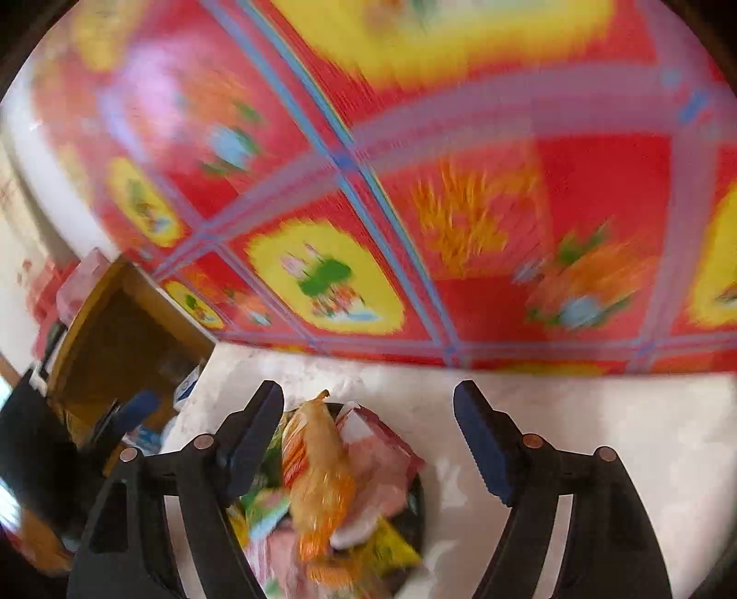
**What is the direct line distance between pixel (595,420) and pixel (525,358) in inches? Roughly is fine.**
Around 3 inches

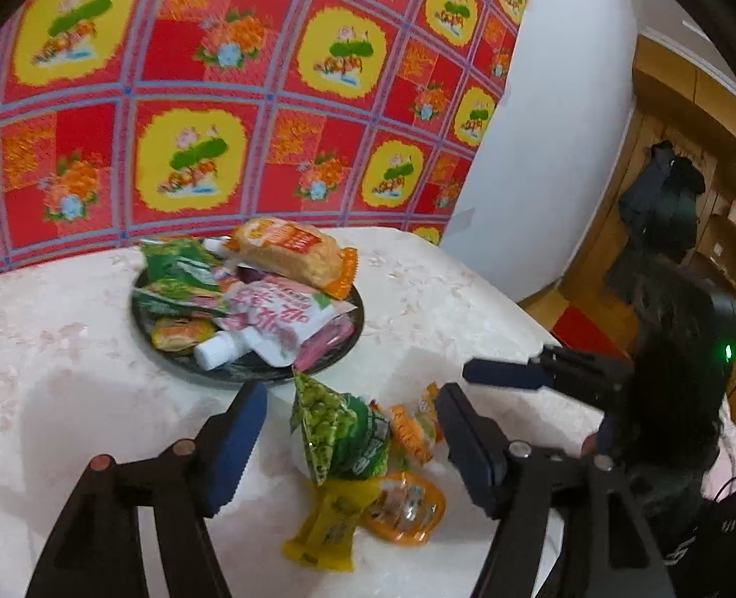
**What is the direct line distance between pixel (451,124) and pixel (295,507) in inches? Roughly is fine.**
Around 21 inches

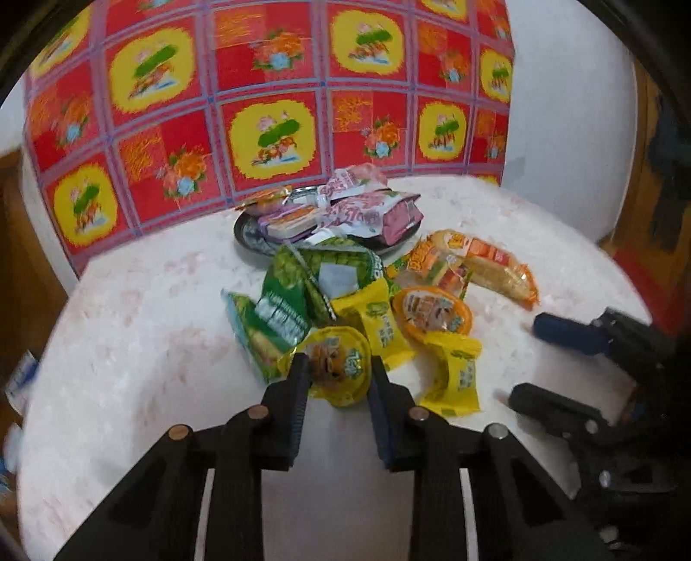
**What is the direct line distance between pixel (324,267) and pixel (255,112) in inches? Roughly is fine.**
Around 11 inches

